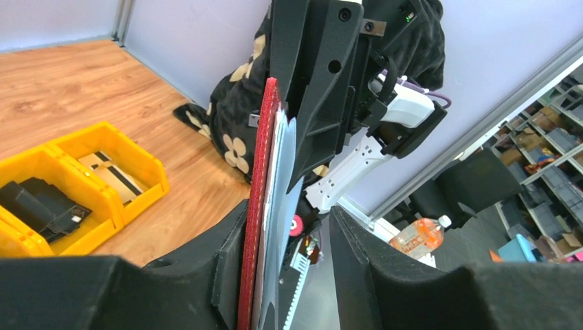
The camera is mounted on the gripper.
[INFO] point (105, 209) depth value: 493 mm
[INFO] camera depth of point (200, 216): 651 mm
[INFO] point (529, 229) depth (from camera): 4104 mm
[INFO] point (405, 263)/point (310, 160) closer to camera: point (405, 263)
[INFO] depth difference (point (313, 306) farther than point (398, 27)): 396 mm
